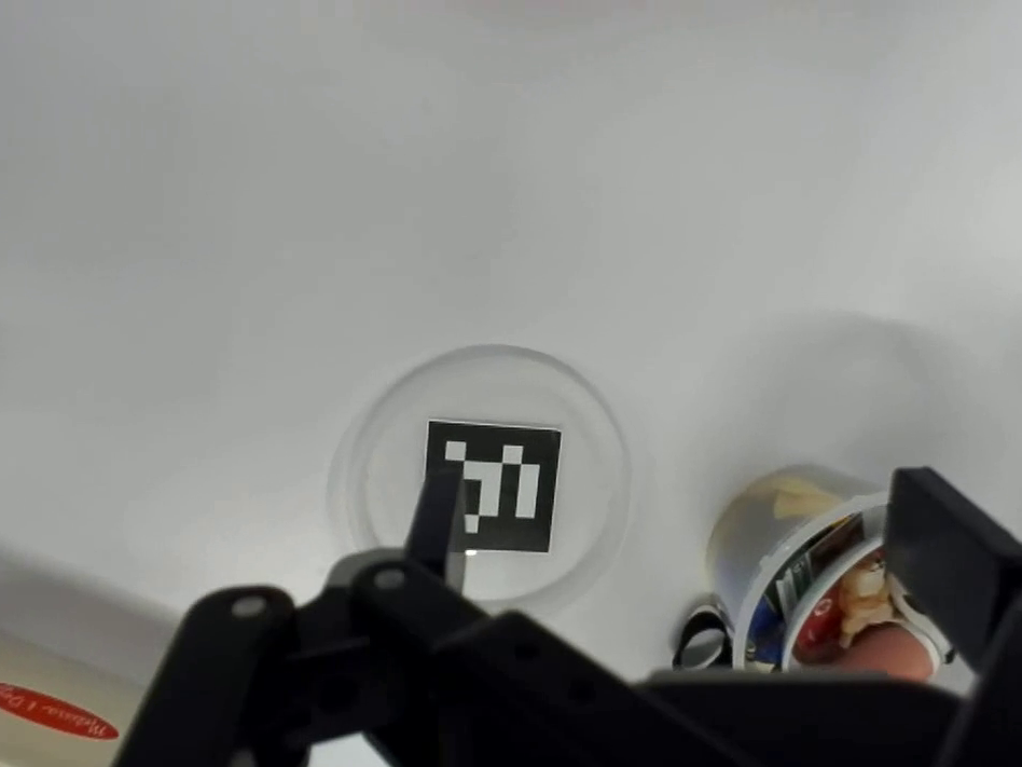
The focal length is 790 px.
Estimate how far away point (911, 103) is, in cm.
31.8
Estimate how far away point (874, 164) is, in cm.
32.2
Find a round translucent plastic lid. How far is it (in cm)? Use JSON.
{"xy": [488, 408], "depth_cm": 32.8}
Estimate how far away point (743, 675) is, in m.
0.098
